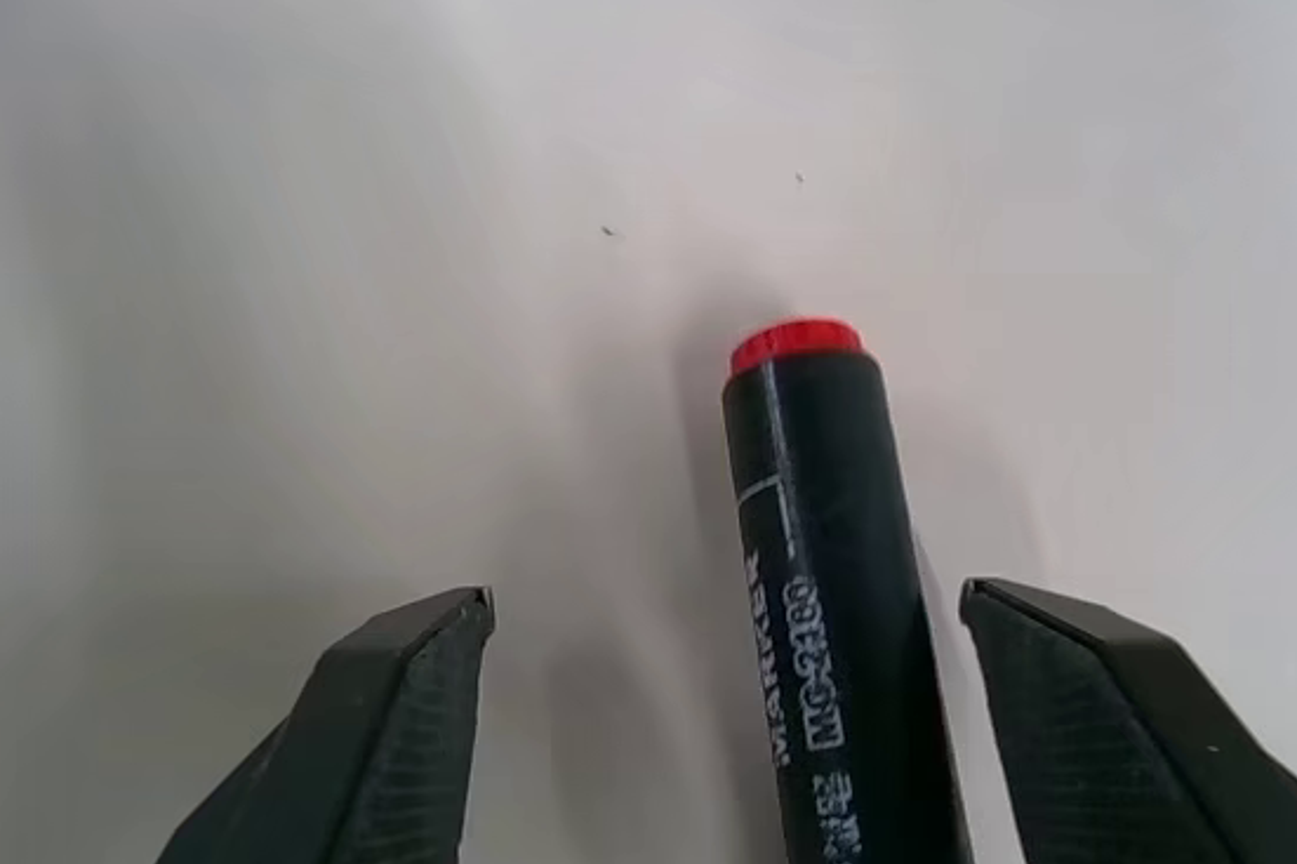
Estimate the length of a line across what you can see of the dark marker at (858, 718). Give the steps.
Physical span ≈ 1.8 cm
Endpoints: (768, 735), (939, 704)
Span in pixels = √((939 - 768)² + (735 - 704)²) = 174 px
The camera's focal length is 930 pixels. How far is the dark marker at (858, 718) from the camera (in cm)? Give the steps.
Depth = focal length · physical span / span in pixels = 930 · 1.8 / 174 = 9.6 cm
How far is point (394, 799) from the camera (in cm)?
6.9
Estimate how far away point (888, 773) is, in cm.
9.1
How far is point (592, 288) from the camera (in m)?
0.12
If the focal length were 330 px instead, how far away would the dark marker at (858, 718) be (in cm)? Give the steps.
Depth = focal length · physical span / span in pixels = 330 · 1.8 / 174 = 3.4 cm
